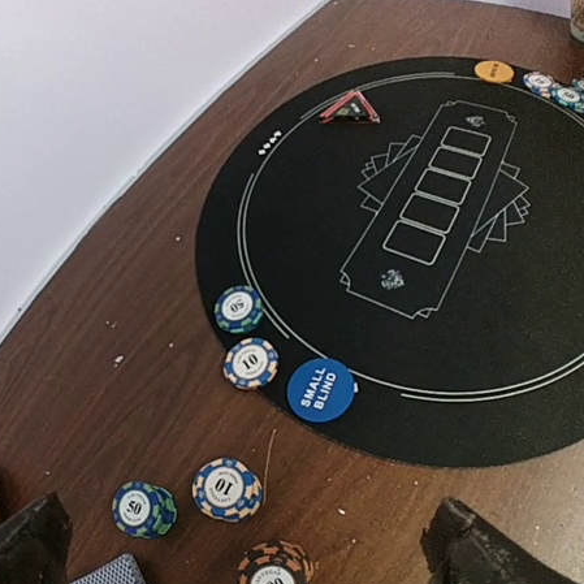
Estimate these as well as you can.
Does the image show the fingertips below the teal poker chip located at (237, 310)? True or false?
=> True.
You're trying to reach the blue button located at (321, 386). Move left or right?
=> Right.
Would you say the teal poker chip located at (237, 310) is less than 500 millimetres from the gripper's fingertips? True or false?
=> True.
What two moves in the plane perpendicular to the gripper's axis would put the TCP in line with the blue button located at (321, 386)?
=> 0.053 metres right, 0.093 metres down.
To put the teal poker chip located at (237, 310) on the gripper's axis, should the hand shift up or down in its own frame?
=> Down.
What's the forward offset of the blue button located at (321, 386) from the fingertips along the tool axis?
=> 0.191 metres.
